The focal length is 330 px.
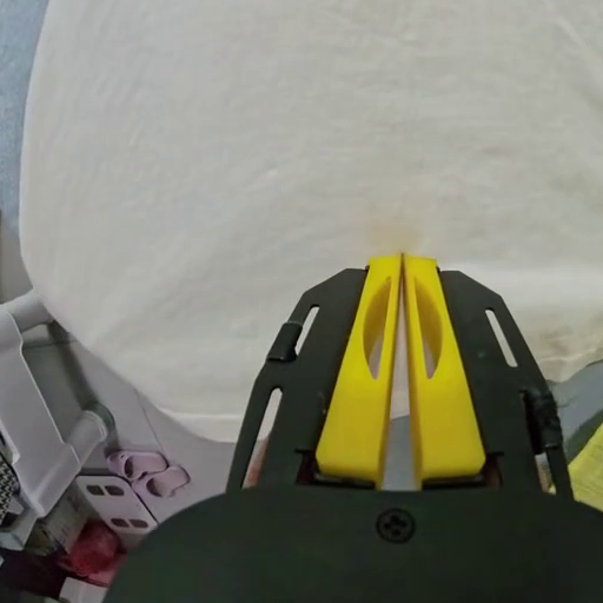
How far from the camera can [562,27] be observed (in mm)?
184

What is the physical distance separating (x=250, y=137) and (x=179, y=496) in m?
2.04

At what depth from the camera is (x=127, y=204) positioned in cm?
23.9

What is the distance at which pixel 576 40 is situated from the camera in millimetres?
186

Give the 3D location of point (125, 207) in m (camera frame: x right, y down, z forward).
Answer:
(-0.139, -0.067, 0.240)

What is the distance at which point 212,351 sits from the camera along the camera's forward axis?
0.860 ft

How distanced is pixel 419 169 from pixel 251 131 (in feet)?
0.43

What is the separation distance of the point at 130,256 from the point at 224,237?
0.259 feet

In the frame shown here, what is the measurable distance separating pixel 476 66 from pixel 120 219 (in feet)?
1.03

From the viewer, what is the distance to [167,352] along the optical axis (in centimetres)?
26.4

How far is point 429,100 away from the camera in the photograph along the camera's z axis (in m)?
0.22

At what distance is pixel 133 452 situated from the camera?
1631mm

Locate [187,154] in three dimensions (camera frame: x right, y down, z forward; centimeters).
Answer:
(-8.9, -10.4, 23.1)

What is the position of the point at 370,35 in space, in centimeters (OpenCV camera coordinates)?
(4.1, -20.6, 20.4)

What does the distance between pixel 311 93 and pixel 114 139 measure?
0.16m

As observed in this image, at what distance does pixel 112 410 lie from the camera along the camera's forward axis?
5.127 feet

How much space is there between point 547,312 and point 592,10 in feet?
1.16

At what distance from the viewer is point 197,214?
9.46 inches
